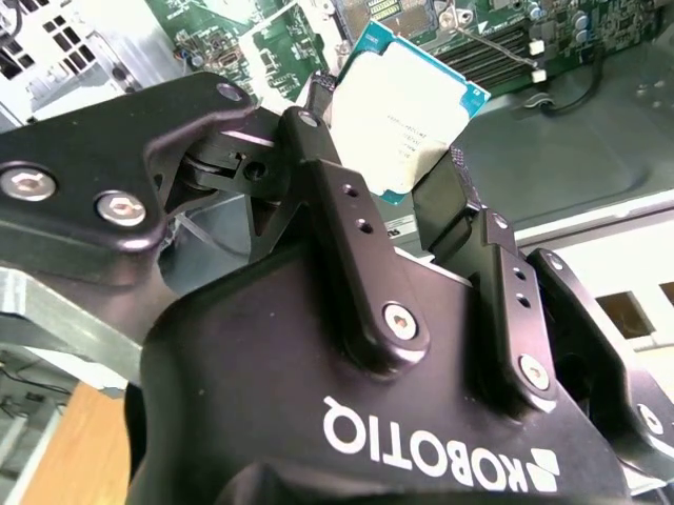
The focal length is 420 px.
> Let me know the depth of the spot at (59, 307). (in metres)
Roughly 0.068 metres from the viewpoint.
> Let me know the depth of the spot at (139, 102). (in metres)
Roughly 0.091 metres from the viewpoint.
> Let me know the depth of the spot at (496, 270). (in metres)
Roughly 0.105 metres from the viewpoint.
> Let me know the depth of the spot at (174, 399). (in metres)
Roughly 0.058 metres from the viewpoint.
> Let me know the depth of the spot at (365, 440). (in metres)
Roughly 0.064 metres from the viewpoint.
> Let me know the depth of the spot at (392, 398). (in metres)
Roughly 0.070 metres from the viewpoint.
